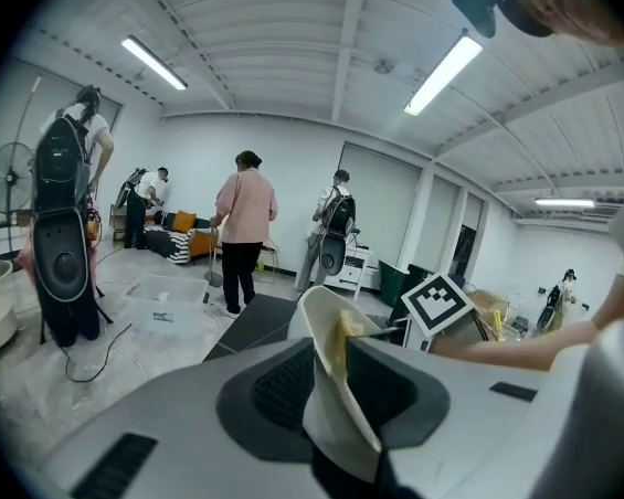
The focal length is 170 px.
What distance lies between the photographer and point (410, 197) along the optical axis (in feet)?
9.11

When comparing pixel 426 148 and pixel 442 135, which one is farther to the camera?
pixel 426 148

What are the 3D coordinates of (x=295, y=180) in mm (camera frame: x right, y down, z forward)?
(-292, -1171, 2734)

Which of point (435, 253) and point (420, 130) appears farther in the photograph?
point (435, 253)

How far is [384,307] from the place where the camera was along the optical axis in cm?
233.5

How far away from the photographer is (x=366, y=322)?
314mm

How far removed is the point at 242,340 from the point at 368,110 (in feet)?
10.12

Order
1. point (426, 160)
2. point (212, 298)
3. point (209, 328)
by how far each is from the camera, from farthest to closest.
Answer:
point (426, 160) > point (212, 298) > point (209, 328)

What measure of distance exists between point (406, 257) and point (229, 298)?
286.5 cm

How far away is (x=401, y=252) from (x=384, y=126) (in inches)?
89.80

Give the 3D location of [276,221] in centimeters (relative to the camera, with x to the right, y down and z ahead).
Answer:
(-60.4, -48.1, 282.1)

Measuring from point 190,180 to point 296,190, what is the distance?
2121mm

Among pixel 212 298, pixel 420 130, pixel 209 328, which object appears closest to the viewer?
pixel 209 328

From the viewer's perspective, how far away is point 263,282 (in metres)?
2.39

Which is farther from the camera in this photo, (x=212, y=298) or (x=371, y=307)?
(x=371, y=307)

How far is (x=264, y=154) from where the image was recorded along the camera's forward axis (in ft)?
8.85

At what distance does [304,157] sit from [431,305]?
3026mm

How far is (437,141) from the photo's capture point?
2.10m

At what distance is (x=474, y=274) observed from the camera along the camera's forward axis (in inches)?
103.40

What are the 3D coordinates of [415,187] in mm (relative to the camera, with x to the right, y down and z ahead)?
(1963, -1228, 2746)

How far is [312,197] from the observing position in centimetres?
275.4

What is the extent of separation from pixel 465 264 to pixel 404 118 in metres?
3.25

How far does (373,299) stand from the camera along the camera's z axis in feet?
8.41
